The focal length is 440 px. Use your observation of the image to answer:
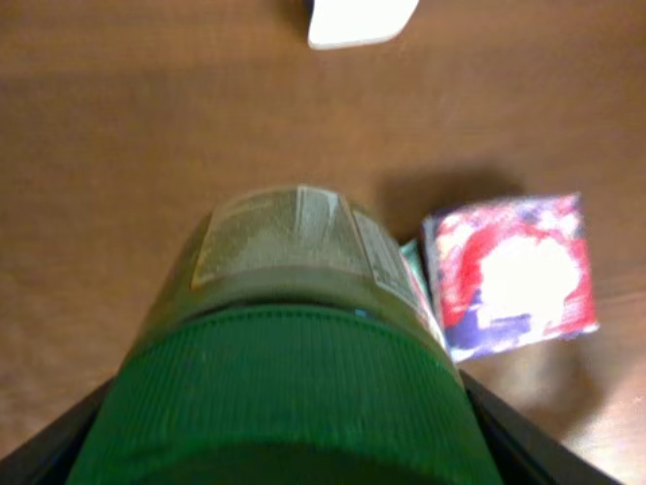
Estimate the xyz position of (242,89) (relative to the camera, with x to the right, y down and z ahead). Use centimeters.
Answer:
(-7.0, -13.2, 37.4)

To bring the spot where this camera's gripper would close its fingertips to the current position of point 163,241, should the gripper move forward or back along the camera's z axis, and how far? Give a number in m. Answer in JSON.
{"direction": "forward", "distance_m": 0.264}

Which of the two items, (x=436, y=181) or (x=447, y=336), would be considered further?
(x=436, y=181)

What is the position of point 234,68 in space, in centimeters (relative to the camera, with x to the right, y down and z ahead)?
(-7.6, -15.0, 37.2)

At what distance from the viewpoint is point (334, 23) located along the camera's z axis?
1.183ft

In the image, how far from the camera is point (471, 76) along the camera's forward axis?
0.426 metres

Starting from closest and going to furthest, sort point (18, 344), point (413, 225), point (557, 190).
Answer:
point (18, 344)
point (413, 225)
point (557, 190)

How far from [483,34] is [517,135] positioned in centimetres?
10.2

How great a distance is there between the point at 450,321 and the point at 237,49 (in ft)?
0.957

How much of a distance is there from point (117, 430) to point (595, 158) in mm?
515

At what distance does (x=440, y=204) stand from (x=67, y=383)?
36.0cm

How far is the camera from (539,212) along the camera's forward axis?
14.80 inches

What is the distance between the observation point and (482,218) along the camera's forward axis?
0.364 m

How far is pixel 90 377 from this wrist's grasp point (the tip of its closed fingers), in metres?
0.319

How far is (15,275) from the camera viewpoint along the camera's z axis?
0.331 metres

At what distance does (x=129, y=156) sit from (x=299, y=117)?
5.84 inches

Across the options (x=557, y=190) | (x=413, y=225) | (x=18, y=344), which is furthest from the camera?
(x=557, y=190)

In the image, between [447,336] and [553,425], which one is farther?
[553,425]

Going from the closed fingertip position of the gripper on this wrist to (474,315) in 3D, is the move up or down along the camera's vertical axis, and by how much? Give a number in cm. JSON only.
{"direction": "down", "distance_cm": 2.5}

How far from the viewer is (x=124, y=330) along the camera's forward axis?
1.152 ft

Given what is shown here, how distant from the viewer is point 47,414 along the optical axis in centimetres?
33.6

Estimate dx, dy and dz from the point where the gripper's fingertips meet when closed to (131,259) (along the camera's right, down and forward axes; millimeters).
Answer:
(-152, -20, 257)

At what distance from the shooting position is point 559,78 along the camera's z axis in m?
0.448

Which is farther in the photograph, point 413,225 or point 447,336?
point 413,225

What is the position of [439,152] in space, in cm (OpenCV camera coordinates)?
(10.8, -8.4, 41.8)

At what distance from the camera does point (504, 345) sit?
0.371 m

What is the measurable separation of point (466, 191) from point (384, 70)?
0.137 meters
